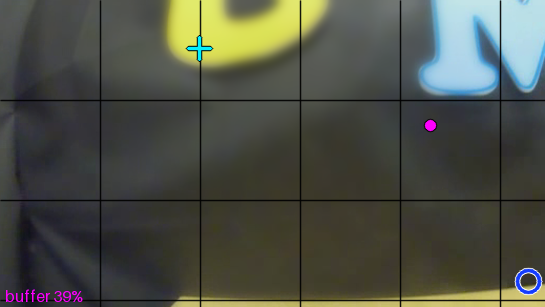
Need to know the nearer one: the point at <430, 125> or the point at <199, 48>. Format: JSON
{"answer": "point at <430, 125>"}
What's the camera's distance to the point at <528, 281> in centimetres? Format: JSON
{"answer_cm": 42}
